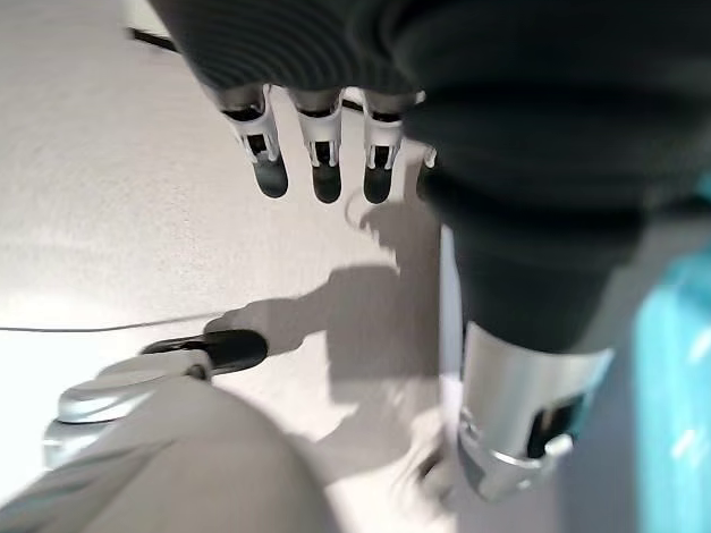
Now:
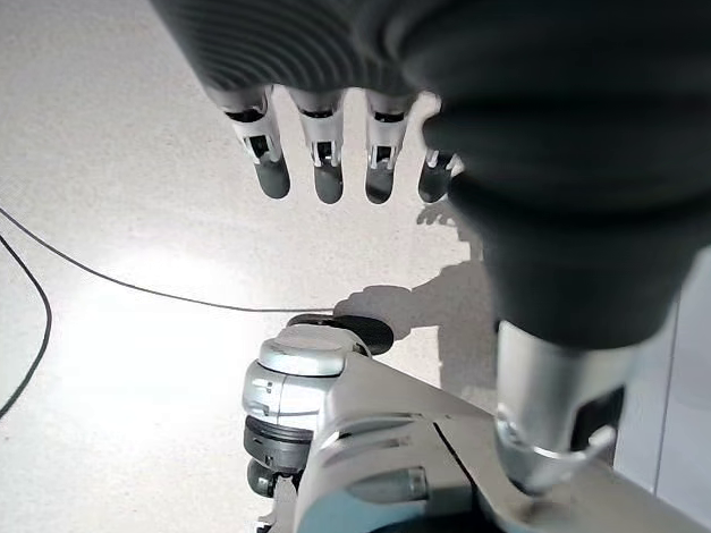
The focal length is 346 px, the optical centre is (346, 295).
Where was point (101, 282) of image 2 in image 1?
out of view
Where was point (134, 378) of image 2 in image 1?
out of view
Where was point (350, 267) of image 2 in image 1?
[221, 280]
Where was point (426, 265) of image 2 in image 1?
[305, 275]
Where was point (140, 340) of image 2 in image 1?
out of view
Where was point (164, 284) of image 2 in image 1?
out of view
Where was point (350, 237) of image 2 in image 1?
[220, 249]
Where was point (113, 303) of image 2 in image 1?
out of view
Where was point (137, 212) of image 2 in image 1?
out of view
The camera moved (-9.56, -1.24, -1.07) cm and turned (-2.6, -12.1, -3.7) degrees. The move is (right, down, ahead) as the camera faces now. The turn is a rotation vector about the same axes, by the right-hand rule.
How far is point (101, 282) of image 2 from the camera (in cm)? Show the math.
In image 1: out of view, so can't triangulate
Estimated depth ~ 60.6 cm
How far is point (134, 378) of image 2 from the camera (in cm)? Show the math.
In image 1: out of view, so can't triangulate
Estimated depth ~ 60.9 cm
